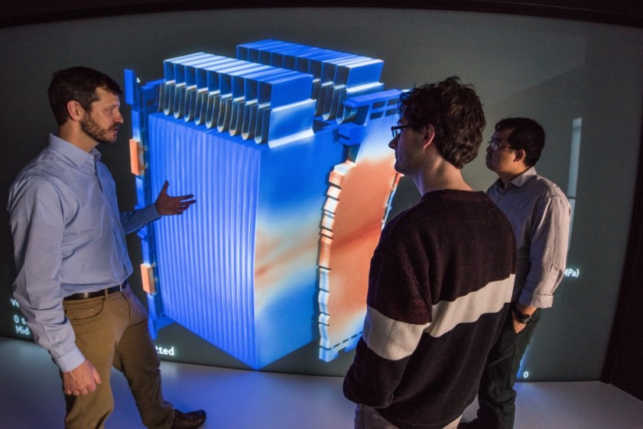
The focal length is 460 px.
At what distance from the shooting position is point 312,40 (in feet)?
6.64

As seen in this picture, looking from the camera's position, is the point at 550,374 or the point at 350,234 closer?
the point at 350,234

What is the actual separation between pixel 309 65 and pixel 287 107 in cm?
26

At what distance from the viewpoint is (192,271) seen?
7.24 feet

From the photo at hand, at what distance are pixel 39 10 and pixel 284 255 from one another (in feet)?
5.15

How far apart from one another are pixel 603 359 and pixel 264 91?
2.36m

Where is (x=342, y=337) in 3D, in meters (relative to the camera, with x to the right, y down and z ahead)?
(0.11, 0.64, 2.37)

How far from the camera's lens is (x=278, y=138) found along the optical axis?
183 cm

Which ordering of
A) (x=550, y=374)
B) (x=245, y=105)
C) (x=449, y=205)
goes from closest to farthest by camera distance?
(x=449, y=205)
(x=245, y=105)
(x=550, y=374)

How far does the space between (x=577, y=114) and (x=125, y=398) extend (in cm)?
263

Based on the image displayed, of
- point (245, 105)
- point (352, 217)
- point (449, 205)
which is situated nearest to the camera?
point (449, 205)

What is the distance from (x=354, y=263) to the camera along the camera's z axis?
2236mm

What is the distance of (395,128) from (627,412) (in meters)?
2.22

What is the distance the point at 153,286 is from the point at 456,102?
6.09 feet

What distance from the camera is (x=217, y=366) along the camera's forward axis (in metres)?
2.59

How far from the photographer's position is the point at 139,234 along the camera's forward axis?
2291mm

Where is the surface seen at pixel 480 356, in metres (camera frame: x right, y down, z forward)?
(0.43, 0.39, 1.24)

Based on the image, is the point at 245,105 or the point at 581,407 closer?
the point at 245,105

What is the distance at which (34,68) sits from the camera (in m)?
2.20

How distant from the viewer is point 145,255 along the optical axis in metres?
2.33

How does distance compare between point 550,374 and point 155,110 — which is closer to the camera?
point 155,110

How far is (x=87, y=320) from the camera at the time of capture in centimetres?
161

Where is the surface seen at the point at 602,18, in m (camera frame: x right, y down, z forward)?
(1.23, -0.86, 2.00)
